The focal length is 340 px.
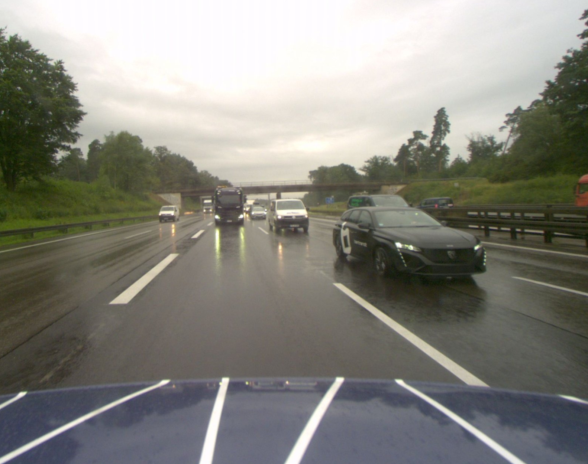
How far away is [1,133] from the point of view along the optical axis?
25.2m

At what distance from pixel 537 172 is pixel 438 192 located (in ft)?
45.4

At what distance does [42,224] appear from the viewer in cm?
2072

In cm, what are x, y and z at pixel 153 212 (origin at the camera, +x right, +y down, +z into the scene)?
(-2307, -301, 5125)

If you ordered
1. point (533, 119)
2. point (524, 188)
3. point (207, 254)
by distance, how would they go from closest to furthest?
point (207, 254) < point (524, 188) < point (533, 119)

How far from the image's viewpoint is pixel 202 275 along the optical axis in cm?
797

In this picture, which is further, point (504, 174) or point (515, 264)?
point (504, 174)

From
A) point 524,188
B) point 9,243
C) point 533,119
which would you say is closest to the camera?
point 9,243

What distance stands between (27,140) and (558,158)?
70.1m

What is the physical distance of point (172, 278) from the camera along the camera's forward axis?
7.73 m

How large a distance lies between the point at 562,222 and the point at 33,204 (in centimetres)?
3255

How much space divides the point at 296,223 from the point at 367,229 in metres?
11.7

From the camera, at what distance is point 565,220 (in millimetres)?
14823

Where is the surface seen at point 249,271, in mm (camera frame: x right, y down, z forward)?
(-1215, 988, 8597)

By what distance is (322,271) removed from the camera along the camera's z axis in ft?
28.7

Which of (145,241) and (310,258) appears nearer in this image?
(310,258)

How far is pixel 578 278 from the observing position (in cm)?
831

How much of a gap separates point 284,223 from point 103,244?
32.3ft

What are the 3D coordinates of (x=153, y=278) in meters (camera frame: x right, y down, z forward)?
(-3.36, 1.12, 7.56)

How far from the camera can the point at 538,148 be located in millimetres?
59398

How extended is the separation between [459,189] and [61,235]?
6206 centimetres

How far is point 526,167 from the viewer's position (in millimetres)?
61238

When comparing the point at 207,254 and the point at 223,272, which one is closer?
the point at 223,272
